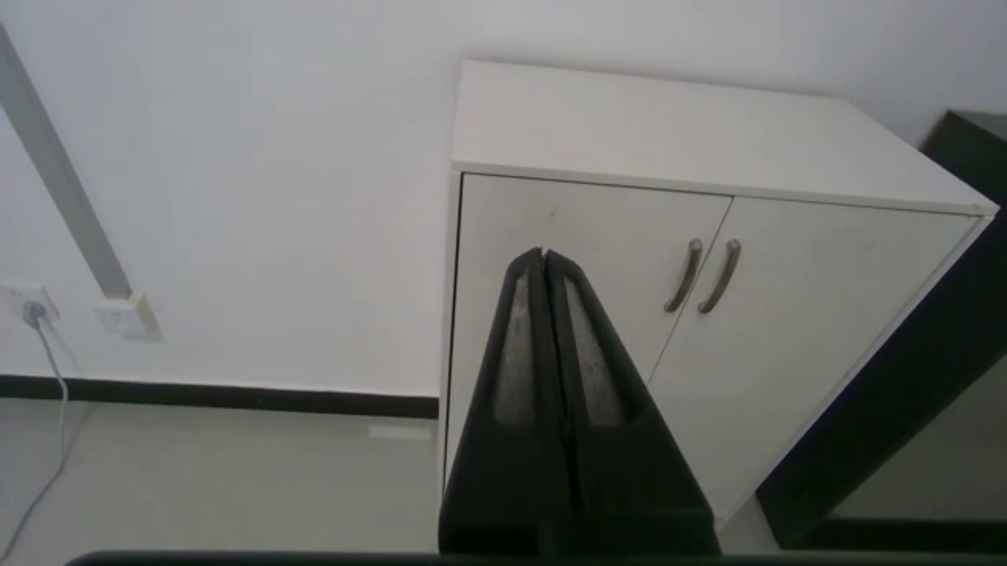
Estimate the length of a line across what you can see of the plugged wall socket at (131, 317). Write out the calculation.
Physical size ≈ 7.2 cm
Opposite edges: (103, 323), (151, 313)
Apparent size = √((151 − 103)² + (323 − 313)²) = 49 px
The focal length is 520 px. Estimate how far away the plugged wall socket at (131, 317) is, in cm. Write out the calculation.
Distance from the camera = focal length × physical size / apparent size = 520 × 7.2 / 49 = 76.4 cm
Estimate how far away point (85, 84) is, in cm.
57.2
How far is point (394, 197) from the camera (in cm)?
66.8
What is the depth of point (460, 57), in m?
0.560
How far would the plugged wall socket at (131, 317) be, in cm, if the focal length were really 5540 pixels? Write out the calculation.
Distance from the camera = focal length × physical size / apparent size = 5540 × 7.2 / 49 = 814.0 cm
